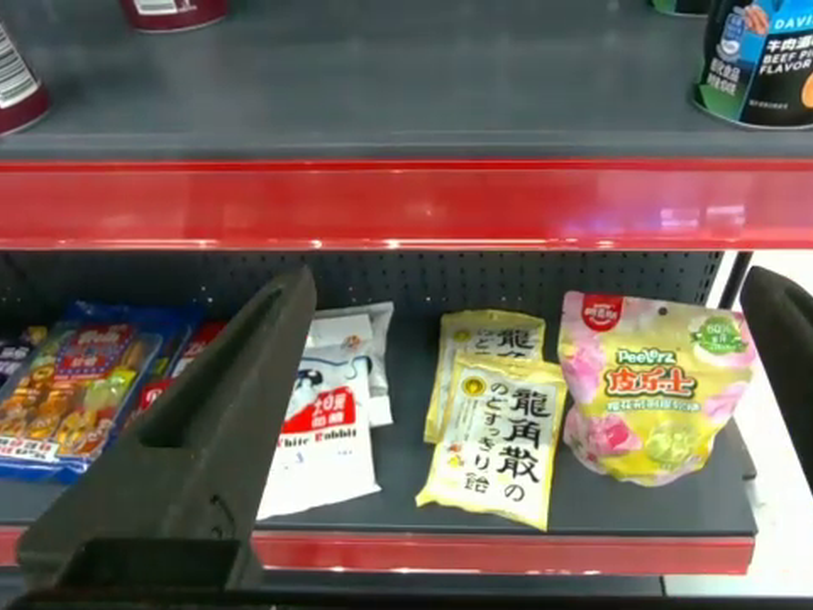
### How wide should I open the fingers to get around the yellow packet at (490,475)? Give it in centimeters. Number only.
11.9

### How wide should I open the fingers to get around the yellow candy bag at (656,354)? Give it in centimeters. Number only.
15.3

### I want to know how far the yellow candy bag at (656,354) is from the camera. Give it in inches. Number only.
19.5

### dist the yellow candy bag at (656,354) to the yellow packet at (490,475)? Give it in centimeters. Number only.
20.6

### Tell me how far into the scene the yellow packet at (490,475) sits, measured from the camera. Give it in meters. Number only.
0.561

